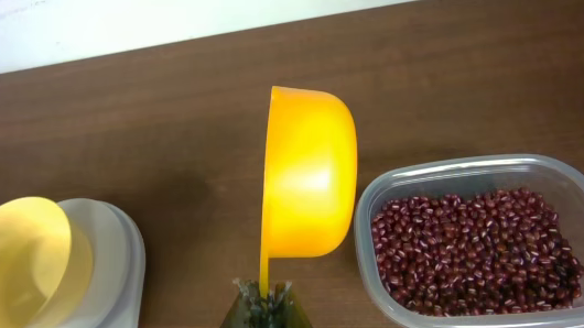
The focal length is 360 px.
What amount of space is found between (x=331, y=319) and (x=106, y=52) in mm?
485

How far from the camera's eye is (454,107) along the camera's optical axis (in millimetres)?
390

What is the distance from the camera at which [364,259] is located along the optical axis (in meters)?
0.246

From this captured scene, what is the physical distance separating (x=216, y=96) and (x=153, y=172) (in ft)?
0.404

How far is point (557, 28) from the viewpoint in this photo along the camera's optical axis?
0.428 m

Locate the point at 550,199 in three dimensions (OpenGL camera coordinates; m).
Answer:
(0.191, -0.027, -0.274)

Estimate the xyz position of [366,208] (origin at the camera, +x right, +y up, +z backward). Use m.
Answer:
(0.054, -0.032, -0.263)

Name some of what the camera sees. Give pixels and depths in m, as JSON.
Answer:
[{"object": "yellow scoop", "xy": [306, 170], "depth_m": 0.093}, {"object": "scale", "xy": [109, 291], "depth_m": 0.294}]

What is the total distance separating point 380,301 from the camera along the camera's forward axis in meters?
0.231

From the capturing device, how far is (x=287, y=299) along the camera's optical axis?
0.262 feet

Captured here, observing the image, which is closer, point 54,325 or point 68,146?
point 54,325

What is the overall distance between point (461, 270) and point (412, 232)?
0.135ft

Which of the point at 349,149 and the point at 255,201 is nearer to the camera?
the point at 349,149

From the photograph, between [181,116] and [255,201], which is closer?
[255,201]

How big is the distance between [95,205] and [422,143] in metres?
0.333

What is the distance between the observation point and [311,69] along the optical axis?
0.448 m

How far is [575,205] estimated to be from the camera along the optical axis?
0.257m

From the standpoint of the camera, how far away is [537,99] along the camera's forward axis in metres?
0.381
